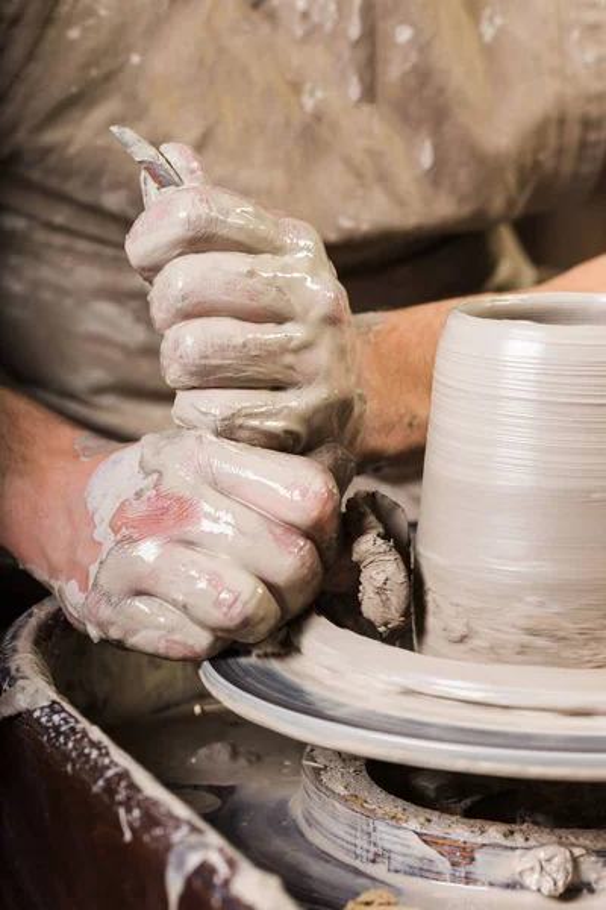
<question>Estimate the camera's range to the metal sculpting tool. Measure in millimetres. Answer in JSON.</question>
<answer>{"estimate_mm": 654}</answer>
